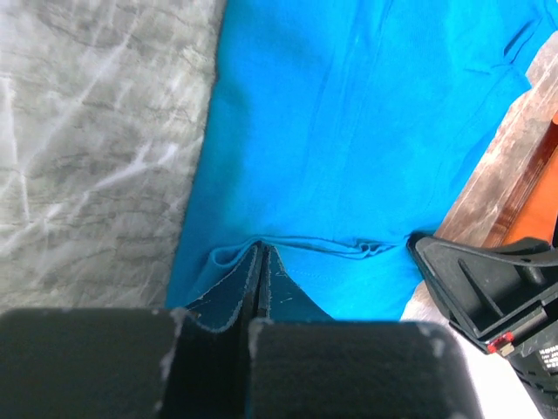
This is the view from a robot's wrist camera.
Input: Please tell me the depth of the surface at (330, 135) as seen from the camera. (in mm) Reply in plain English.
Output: Around 149 mm.
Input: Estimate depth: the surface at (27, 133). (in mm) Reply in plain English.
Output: Looks like 83 mm.
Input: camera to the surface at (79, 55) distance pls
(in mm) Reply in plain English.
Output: Around 83 mm.
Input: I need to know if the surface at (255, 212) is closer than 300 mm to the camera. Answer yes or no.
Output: Yes.
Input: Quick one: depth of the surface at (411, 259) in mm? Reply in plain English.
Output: Close to 275 mm.
